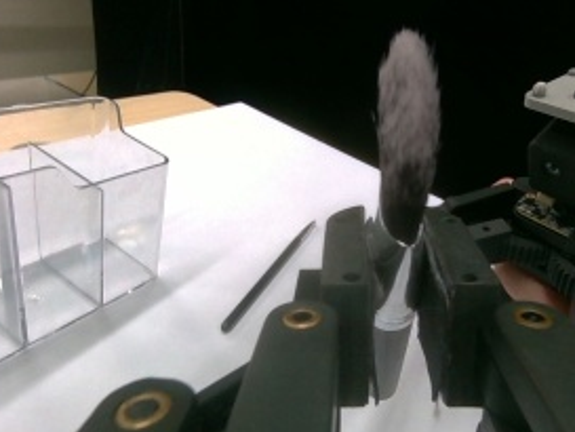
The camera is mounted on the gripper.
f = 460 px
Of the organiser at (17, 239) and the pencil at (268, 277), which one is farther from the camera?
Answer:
The pencil
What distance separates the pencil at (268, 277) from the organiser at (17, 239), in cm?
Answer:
Roughly 15.7 cm
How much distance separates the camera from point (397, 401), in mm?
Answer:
Roughly 259 mm
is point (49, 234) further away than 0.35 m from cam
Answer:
No
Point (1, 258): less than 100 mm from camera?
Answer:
No
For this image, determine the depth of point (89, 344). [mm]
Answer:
Roughly 256 mm
